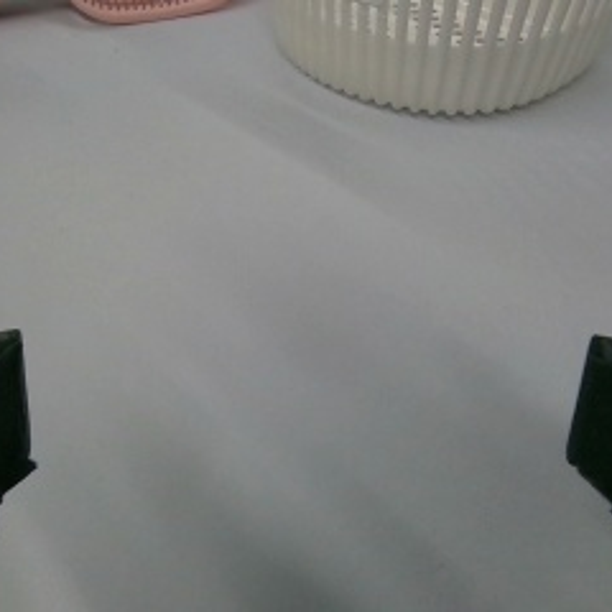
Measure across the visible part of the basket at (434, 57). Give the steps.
Physical size ≈ 12.3 cm
Edges: (289, 57), (592, 57)
Size in the image = 592 − 289 = 303 px
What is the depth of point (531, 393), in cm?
14.9
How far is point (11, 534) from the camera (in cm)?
14.3
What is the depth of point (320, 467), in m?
0.144
